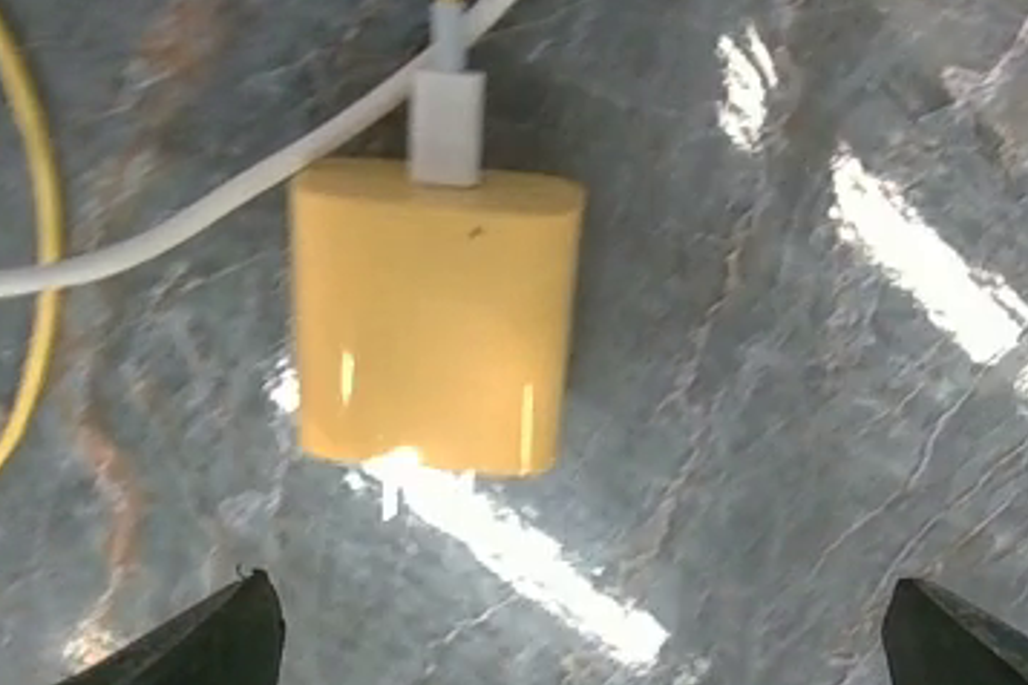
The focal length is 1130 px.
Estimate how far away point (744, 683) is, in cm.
22.5
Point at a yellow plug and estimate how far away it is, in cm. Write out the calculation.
Location: (433, 289)
Endpoints: (295, 304), (567, 329)
Size in pixels = √((567 − 295)² + (329 − 304)²) = 273 px
Physical size ≈ 4.0 cm
Depth = focal length × physical size / size in pixels = 1130 × 4.0 / 273 = 16.6 cm
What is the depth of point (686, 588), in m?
0.22
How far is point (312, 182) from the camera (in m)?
0.16
